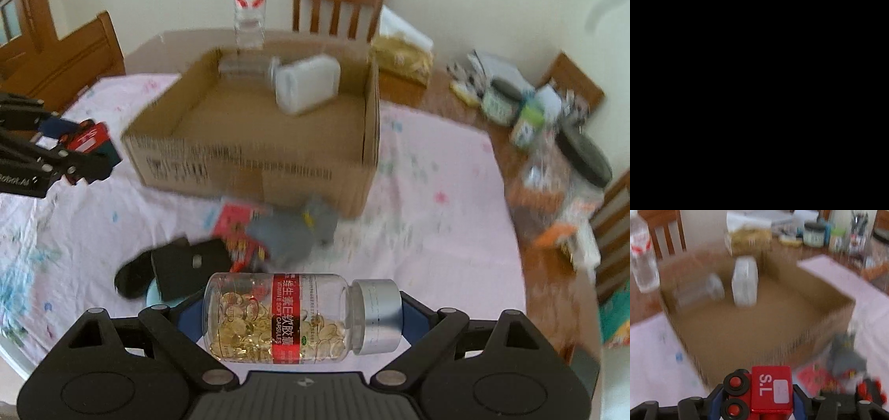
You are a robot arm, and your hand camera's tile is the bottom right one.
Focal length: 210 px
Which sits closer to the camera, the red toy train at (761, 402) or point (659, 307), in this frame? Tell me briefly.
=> the red toy train at (761, 402)
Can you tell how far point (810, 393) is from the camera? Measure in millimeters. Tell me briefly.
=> Looks like 256 mm.
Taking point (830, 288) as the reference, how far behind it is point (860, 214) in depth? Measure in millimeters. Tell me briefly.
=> 191 mm, approximately.
